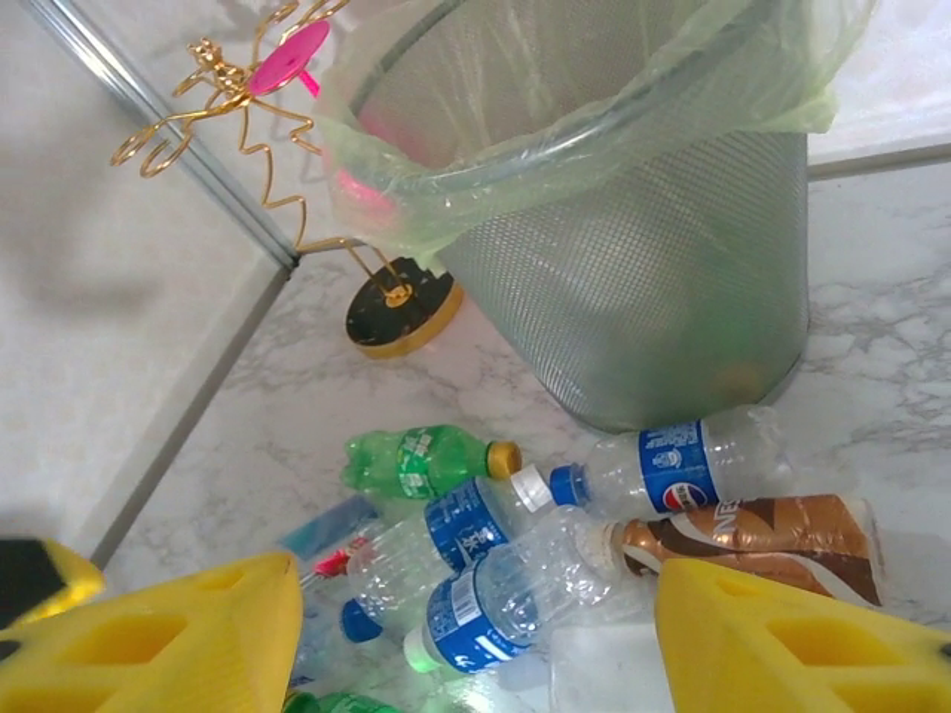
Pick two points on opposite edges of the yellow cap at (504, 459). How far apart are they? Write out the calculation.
True size: about 2.9 cm
Endpoints: (504, 441), (504, 479)
Size in pixels = 479 - 441 = 38 px
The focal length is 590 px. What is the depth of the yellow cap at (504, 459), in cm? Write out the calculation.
Depth = focal length * true size / size in pixels = 590 * 2.9 / 38 = 45.0 cm
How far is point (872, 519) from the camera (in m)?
0.30
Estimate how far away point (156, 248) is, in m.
0.80
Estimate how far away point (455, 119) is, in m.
0.43
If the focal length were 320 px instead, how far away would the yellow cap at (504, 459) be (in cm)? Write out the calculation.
Depth = focal length * true size / size in pixels = 320 * 2.9 / 38 = 24.4 cm
